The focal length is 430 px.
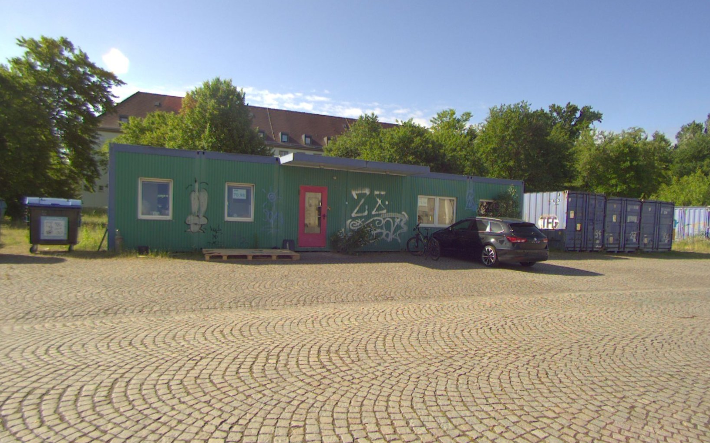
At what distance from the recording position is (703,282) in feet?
36.8

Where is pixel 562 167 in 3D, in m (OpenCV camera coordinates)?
(21.71, -5.43, 45.19)

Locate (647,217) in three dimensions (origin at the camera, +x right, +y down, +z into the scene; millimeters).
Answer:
(14818, -178, 21856)

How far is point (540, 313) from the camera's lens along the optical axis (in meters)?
6.47

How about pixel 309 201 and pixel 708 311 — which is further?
pixel 309 201

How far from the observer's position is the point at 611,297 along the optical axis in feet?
26.5

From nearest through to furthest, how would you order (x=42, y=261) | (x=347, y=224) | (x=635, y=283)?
1. (x=42, y=261)
2. (x=635, y=283)
3. (x=347, y=224)

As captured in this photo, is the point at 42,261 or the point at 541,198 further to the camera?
the point at 541,198

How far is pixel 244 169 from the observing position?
13613mm

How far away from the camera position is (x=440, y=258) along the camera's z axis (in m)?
13.1

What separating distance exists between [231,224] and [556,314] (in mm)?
10004

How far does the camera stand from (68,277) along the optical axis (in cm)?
768

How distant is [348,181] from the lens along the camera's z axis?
15158 millimetres

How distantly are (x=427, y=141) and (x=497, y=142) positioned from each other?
47.7 ft

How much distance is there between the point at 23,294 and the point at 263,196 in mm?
7880

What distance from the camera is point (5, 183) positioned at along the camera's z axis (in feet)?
87.6

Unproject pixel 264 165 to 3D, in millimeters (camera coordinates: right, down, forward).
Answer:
(-2931, -1753, 13922)

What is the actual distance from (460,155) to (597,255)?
27298 millimetres

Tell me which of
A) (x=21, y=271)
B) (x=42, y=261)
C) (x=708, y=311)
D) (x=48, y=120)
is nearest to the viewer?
(x=708, y=311)

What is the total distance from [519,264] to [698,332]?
674 cm

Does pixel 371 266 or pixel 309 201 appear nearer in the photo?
pixel 371 266

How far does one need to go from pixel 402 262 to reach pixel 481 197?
830 centimetres

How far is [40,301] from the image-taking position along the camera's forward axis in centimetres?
618
